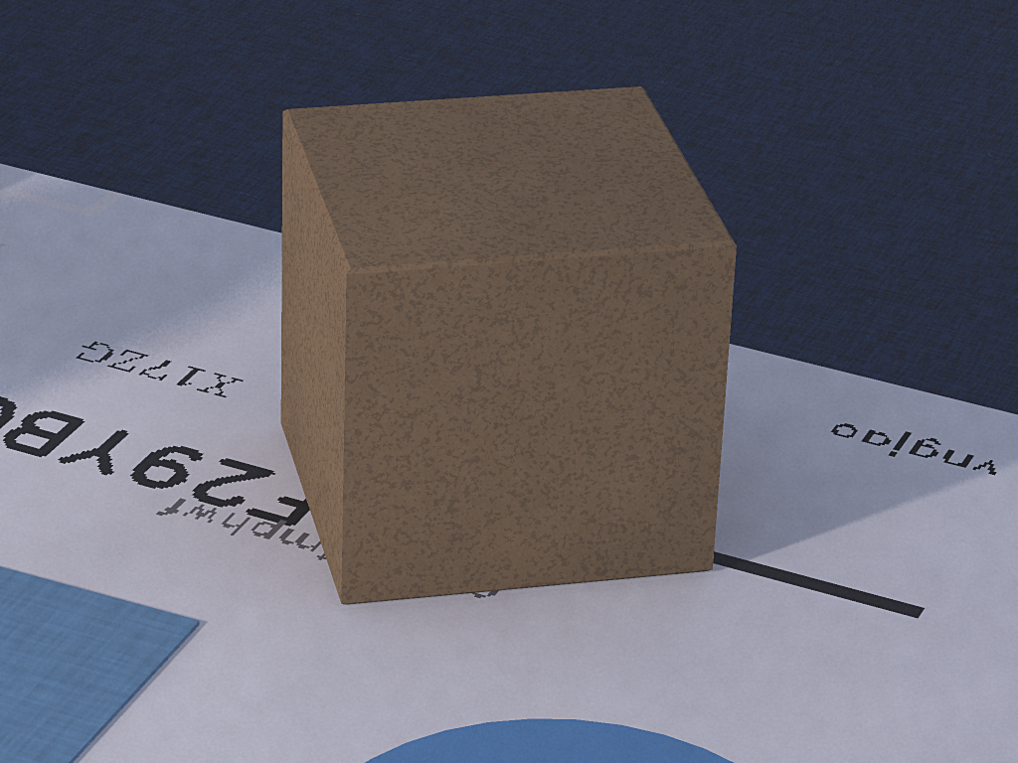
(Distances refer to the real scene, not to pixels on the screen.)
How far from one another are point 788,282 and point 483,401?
1887 mm

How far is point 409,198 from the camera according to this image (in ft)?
2.170

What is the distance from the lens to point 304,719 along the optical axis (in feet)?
2.100

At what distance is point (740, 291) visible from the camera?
2.518m

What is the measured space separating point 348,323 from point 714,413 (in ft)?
0.234

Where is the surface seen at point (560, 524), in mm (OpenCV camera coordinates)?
(9, 26, 672)

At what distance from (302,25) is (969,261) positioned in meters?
0.596

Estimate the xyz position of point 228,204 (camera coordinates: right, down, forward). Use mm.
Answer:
(-196, -124, 2604)

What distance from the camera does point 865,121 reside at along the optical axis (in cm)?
275.6

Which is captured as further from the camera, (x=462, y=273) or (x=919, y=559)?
(x=919, y=559)

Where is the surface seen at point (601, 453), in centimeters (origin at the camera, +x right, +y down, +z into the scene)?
(1.7, 1.3, 66.7)

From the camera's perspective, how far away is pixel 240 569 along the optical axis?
0.681 meters

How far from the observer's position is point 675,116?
9.028 ft

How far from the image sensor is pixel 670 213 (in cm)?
66.0

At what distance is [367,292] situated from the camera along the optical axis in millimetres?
640

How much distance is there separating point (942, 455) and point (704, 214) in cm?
9.3

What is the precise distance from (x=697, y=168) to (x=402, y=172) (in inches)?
79.43

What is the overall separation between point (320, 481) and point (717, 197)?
1.971 metres

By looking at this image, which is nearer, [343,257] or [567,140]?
[343,257]

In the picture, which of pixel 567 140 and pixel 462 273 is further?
pixel 567 140

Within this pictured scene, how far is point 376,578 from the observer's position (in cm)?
67.0
